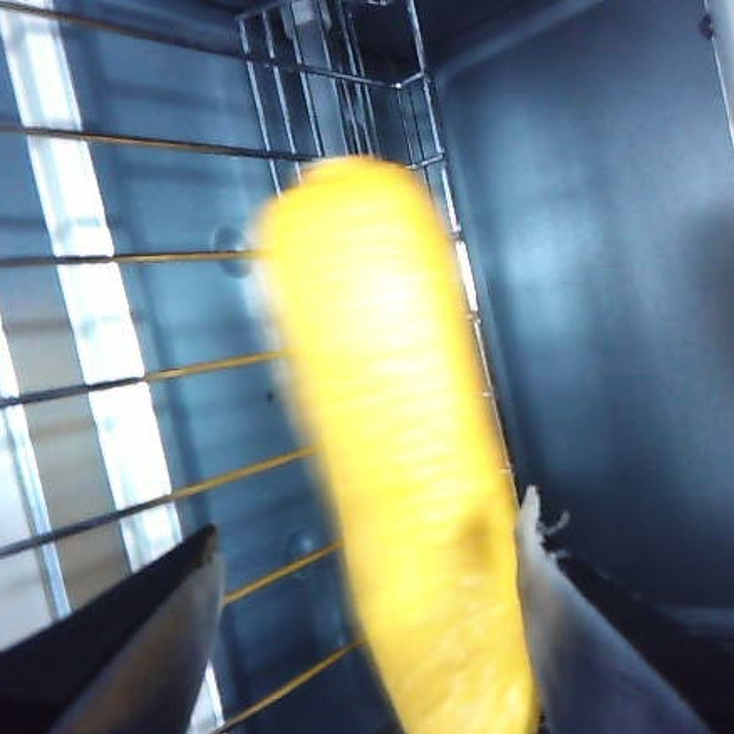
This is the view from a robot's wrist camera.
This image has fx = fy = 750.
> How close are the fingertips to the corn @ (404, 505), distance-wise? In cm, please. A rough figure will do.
2 cm.
